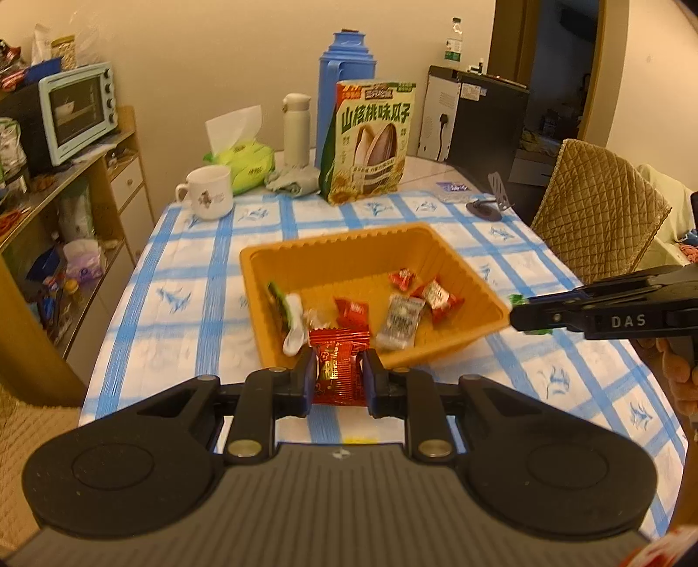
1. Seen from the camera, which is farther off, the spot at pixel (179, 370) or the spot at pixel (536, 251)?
the spot at pixel (536, 251)
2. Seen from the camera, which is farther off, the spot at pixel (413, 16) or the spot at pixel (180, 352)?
the spot at pixel (413, 16)
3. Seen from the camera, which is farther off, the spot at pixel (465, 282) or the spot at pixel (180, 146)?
the spot at pixel (180, 146)
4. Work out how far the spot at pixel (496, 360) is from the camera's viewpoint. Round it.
14 inches
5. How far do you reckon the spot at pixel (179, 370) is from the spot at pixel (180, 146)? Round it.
46 inches
